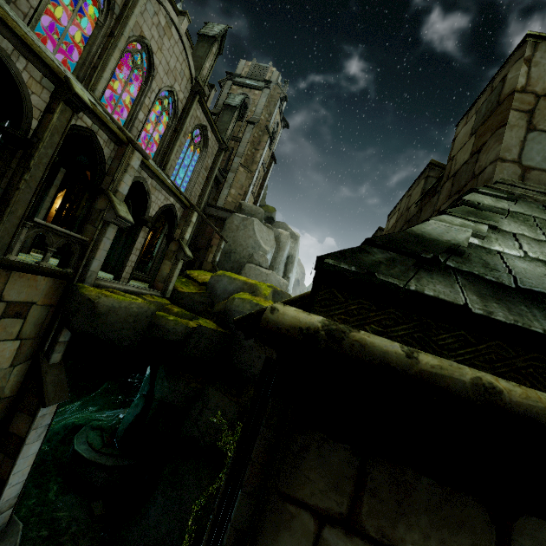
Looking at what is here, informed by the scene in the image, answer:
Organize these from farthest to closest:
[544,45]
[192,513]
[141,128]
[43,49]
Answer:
1. [141,128]
2. [192,513]
3. [43,49]
4. [544,45]

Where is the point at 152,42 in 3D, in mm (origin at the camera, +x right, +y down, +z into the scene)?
(-6141, -11673, 14170)

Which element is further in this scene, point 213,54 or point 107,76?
point 213,54

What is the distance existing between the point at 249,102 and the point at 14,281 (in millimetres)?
27430

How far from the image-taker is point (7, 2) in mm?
8584

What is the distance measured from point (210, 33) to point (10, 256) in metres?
19.0

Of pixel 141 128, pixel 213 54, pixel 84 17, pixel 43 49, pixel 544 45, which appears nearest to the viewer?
pixel 544 45

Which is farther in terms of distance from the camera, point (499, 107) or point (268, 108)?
point (268, 108)

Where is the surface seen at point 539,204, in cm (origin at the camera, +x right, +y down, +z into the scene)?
(216, -56, 225)

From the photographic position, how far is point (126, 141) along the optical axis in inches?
422

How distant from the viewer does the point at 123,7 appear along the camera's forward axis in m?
12.1

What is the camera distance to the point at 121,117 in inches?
965

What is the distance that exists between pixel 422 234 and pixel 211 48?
2283 cm

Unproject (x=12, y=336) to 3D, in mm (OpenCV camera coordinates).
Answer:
(-8151, 2002, 8666)

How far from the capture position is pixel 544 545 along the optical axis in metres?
1.03

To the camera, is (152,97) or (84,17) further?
(84,17)

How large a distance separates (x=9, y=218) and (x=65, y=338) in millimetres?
4556

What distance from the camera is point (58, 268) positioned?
9.80 meters

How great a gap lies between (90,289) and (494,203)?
37.0 feet

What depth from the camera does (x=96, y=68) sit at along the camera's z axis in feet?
38.0

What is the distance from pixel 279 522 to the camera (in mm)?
1138

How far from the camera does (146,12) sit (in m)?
13.3

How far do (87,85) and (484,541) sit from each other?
16100 mm
